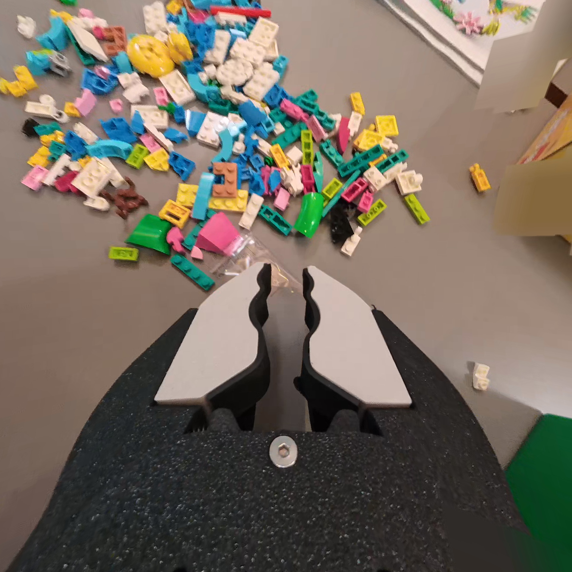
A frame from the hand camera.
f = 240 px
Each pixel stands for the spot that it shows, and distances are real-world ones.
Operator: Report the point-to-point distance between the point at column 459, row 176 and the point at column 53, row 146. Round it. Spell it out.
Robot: thirty centimetres
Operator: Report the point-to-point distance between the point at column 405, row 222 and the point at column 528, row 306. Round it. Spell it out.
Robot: eleven centimetres
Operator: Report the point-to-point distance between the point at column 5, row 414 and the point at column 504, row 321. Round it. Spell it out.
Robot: thirty-three centimetres
